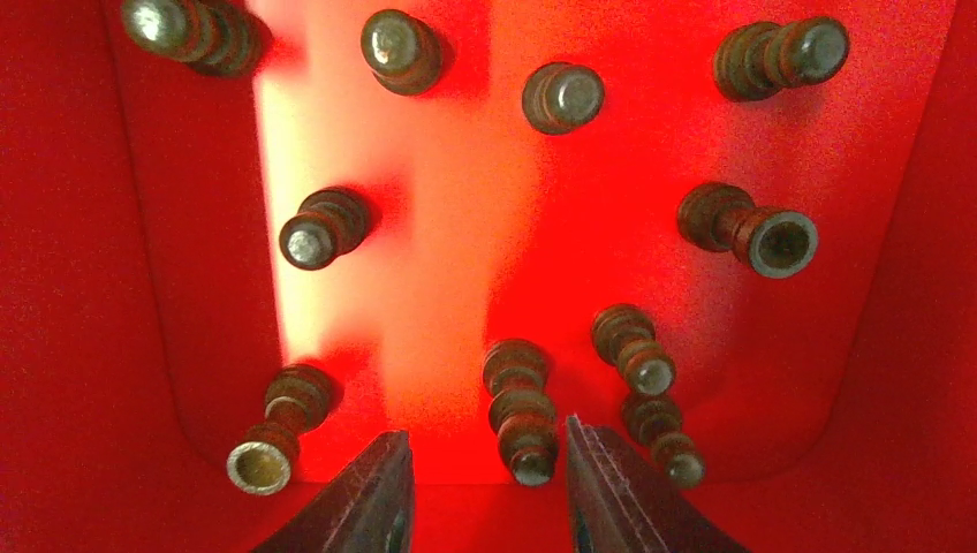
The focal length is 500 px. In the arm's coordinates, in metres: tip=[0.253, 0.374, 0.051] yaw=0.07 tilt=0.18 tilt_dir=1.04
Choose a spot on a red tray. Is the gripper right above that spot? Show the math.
Red tray: at (69, 346)
Going straight down, the gripper lands at: (496, 429)
Offset right in the picture ≈ -0.084 m
Offset up in the picture ≈ 0.022 m
Picture right, in the arm's axes = (cos(yaw), sin(yaw)) = (cos(0.07), sin(0.07)) = (0.998, 0.070)
Picture up, in the arm's axes = (-sin(yaw), cos(yaw)) = (-0.070, 0.998)
Move = offset right * picture right + offset up * picture up = -0.084 * (0.998, 0.070) + 0.022 * (-0.070, 0.998) = (-0.085, 0.016) m
New position = tip + move = (0.253, 0.374) + (-0.085, 0.016) = (0.168, 0.390) m
Length of the move = sqrt((-0.085)^2 + 0.016^2) = 0.086 m
Lined up (within 0.02 m)? 0.086 >= 0.02, so no
